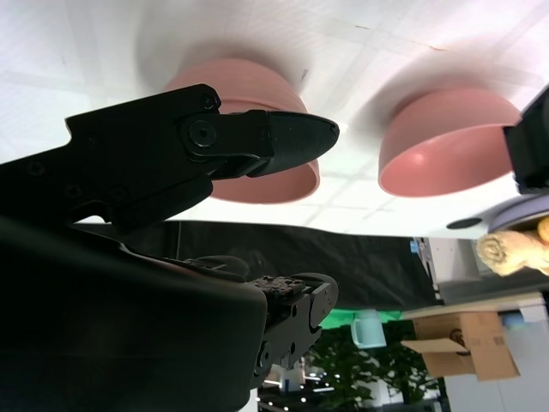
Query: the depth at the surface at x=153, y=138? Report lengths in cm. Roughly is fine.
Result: 8 cm
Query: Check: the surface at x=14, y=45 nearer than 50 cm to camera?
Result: yes
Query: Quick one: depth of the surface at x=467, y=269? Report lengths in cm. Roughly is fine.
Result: 174 cm
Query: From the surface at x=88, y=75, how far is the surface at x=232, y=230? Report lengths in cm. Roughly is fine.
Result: 62 cm
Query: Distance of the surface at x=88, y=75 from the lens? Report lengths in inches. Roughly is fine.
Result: 9 in
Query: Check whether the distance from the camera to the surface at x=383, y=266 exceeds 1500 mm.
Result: no
